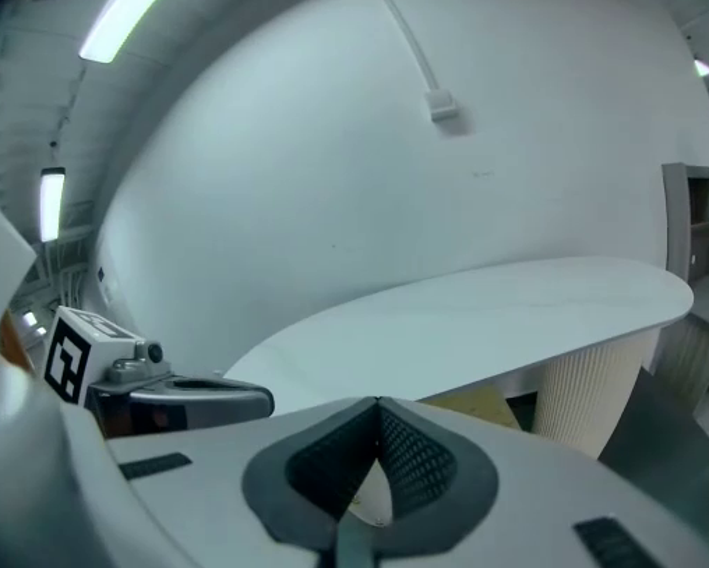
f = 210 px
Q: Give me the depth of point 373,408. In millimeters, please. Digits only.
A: 95
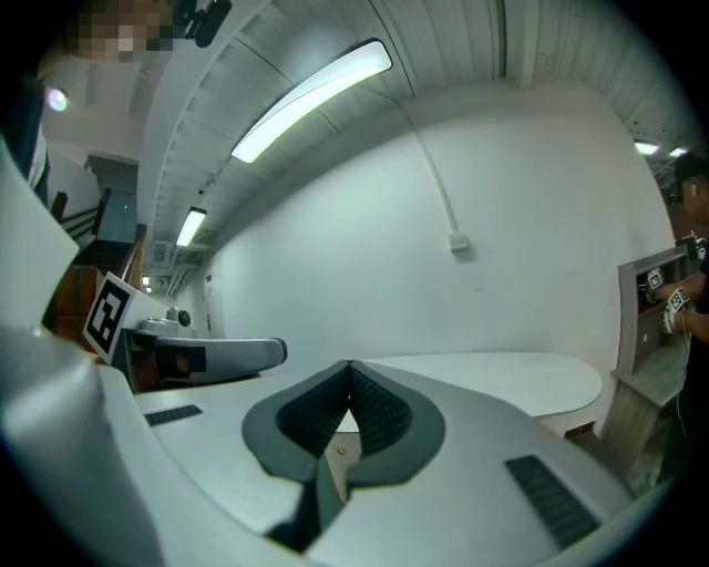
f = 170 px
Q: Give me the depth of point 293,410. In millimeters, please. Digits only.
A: 59
